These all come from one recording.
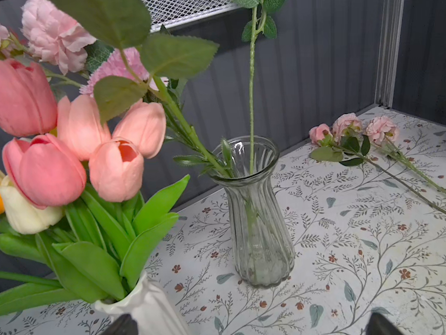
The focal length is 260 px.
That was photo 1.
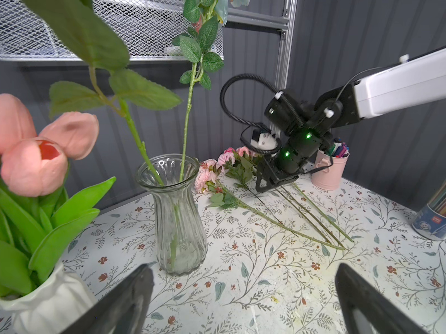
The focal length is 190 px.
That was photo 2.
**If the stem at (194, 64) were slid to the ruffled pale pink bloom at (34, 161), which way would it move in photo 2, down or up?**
Down.

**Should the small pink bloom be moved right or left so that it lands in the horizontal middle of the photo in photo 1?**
Right.

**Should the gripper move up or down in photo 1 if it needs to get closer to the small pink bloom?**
Up.

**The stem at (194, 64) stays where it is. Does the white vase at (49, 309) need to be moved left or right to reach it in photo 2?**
Right.

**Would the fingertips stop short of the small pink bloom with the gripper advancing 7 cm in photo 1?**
Yep.

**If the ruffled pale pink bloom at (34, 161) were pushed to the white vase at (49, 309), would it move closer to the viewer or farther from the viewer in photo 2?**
Farther.

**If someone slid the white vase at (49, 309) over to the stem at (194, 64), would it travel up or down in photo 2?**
Up.

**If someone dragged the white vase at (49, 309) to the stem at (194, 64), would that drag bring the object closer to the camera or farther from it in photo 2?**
Farther.

